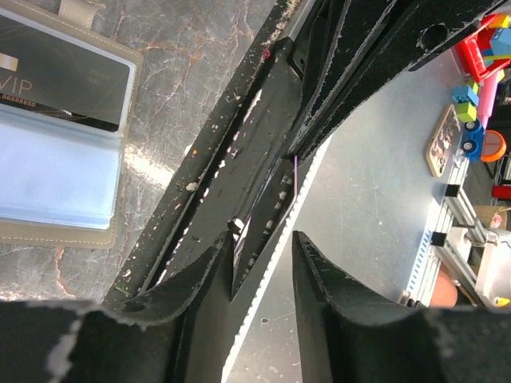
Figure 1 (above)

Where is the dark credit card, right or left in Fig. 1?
left
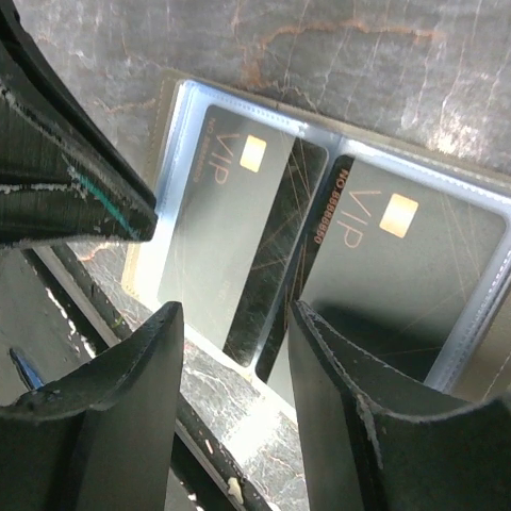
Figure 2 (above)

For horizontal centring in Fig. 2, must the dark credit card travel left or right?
left
